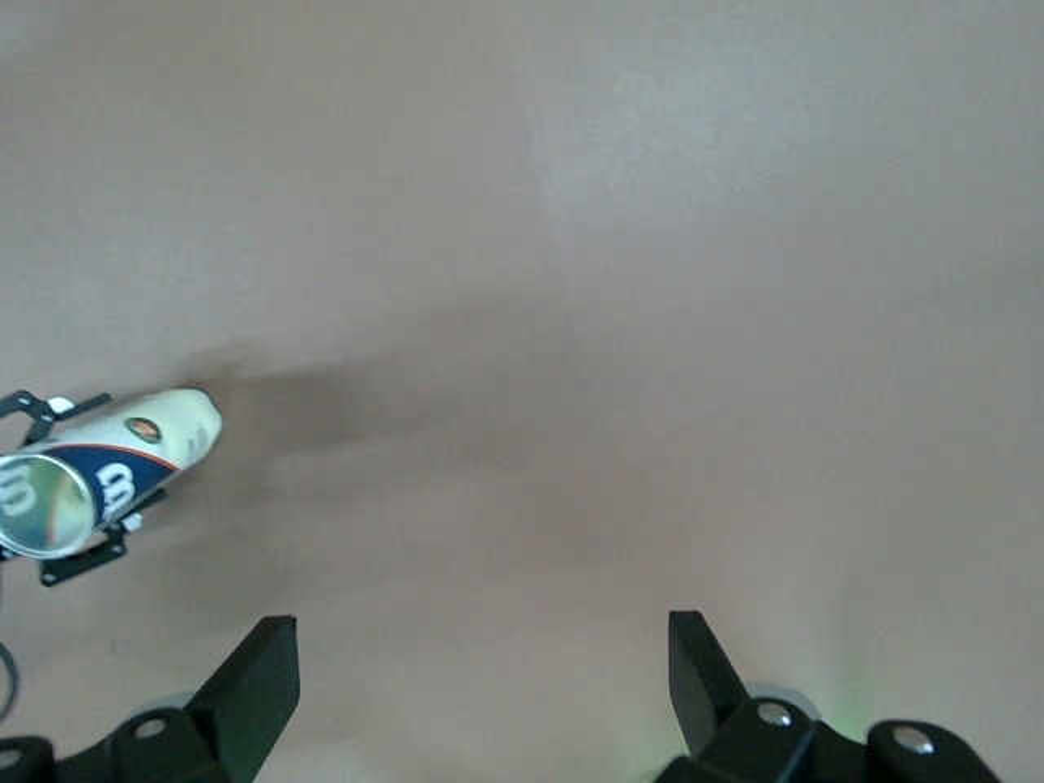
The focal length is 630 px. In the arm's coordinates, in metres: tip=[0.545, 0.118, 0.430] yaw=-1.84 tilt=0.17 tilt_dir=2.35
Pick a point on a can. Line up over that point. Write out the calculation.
Can: at (67, 485)
Going straight down, the gripper lands at: (547, 338)
Offset right in the picture: about -0.308 m
Offset up in the picture: about -0.060 m
Picture right, in the arm's axes = (cos(yaw), sin(yaw)) = (cos(-1.84), sin(-1.84)) = (-0.266, -0.964)
Picture up, in the arm's axes = (-sin(yaw), cos(yaw)) = (0.964, -0.266)
Move = offset right * picture right + offset up * picture up = -0.308 * (-0.266, -0.964) + (-0.060) * (0.964, -0.266) = (0.024, 0.313) m
New position = tip + move = (0.545, 0.118) + (0.024, 0.313) = (0.569, 0.431) m
Length of the move = sqrt(0.024^2 + 0.313^2) = 0.314 m
Lined up before moving (within 0.02 m)? 0.314 >= 0.02, so no
